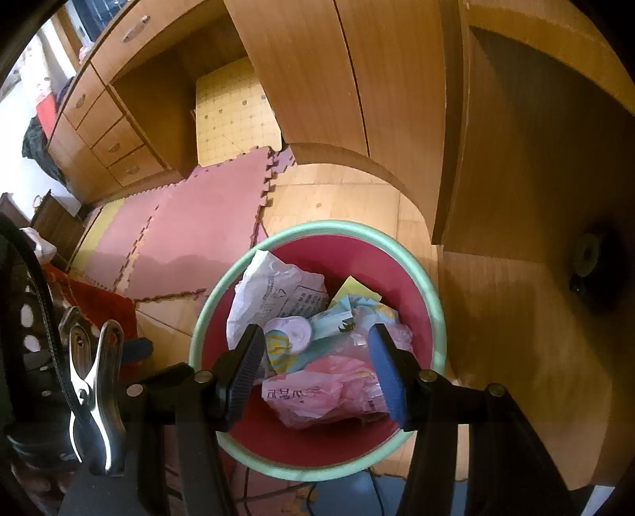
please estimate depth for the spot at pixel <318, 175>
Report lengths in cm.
~70.4 centimeters
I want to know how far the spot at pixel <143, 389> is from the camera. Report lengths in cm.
~6.5 centimeters
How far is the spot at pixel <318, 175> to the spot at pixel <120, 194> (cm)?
~139.3 centimeters
